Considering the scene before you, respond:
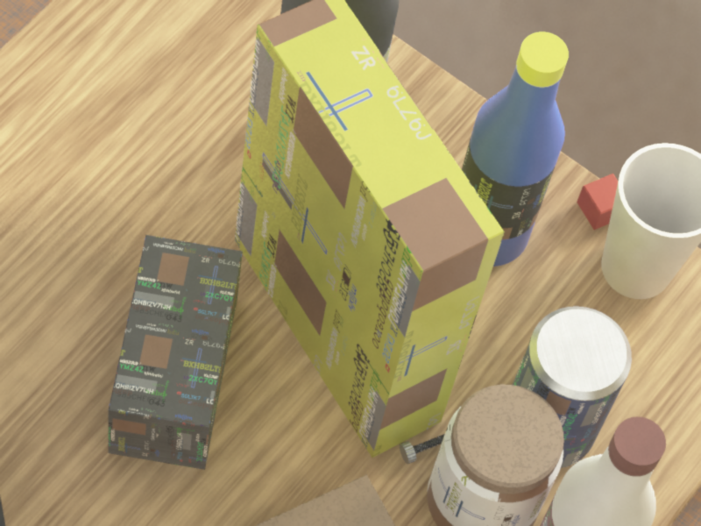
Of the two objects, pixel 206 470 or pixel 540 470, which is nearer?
pixel 540 470

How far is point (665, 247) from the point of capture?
57.35 inches

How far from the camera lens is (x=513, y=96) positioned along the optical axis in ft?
4.552

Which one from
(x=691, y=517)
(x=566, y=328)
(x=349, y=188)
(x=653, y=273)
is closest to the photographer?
(x=349, y=188)

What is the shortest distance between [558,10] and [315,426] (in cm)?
70.7

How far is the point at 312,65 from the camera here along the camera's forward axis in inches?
50.57

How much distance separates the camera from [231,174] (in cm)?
156.0

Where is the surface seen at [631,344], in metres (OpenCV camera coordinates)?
(0.197, 0.057, 1.527)

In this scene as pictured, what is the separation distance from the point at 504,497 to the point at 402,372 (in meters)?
0.101

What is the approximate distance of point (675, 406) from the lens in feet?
4.947

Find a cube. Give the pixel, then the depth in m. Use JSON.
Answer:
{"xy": [598, 201], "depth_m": 1.549}

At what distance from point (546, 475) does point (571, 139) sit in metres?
0.883

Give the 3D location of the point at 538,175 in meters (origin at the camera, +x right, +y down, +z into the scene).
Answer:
(0.124, -0.058, 1.438)

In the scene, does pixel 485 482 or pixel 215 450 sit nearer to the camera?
pixel 485 482

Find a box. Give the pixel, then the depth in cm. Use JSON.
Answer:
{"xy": [173, 352], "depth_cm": 140.9}

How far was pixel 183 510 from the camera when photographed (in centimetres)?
143.7

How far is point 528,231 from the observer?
152.0cm

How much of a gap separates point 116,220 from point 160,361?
0.164m

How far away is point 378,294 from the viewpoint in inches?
51.57
